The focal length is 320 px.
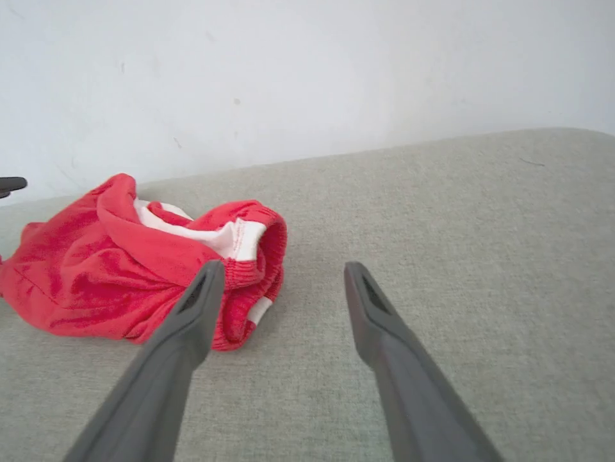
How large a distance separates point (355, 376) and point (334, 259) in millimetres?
83

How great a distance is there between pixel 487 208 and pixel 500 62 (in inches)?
10.82

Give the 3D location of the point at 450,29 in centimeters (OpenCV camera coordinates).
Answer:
(17.3, -24.4, 38.7)

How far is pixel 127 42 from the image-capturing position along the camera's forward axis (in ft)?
1.346

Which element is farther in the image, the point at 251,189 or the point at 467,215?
the point at 251,189

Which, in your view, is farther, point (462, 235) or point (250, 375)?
point (462, 235)

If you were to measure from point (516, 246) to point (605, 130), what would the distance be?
0.406 m

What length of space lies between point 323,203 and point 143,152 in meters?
0.405

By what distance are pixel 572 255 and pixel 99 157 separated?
65.9cm

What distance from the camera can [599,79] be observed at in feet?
1.362

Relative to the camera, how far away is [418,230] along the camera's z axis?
24.0 cm

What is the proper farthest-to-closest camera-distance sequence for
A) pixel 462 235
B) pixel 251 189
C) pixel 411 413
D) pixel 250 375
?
1. pixel 251 189
2. pixel 462 235
3. pixel 250 375
4. pixel 411 413

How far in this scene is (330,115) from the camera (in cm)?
46.9

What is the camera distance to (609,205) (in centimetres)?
24.1

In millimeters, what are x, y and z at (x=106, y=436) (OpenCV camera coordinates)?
(-34, 35, 51)

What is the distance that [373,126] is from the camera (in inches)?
18.81

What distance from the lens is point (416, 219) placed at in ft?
0.825

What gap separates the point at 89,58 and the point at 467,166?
0.517 meters

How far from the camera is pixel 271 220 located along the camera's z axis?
0.548ft

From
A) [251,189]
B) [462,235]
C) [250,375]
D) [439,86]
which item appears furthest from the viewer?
[439,86]

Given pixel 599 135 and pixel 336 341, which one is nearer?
pixel 336 341

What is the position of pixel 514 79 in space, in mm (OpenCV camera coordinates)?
(270, -198, 422)

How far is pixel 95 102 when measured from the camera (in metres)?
0.472
